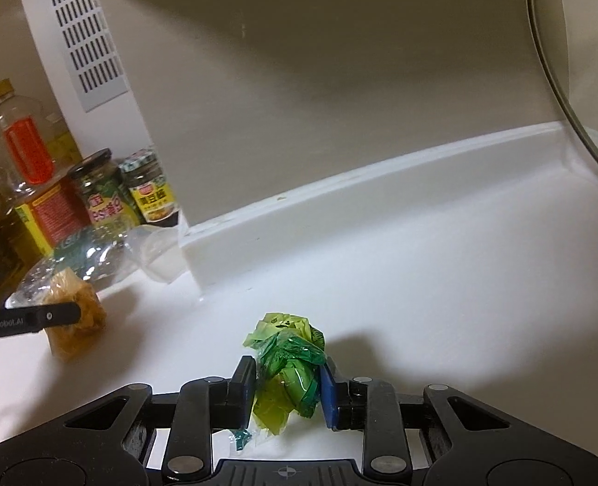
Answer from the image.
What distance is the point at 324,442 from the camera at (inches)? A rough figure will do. 6 inches
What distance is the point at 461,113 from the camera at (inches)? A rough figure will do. 11 inches
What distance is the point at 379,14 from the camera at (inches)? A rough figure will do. 9 inches
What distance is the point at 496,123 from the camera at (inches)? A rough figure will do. 12 inches
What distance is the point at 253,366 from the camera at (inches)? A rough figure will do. 5 inches
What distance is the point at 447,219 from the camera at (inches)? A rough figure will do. 12 inches
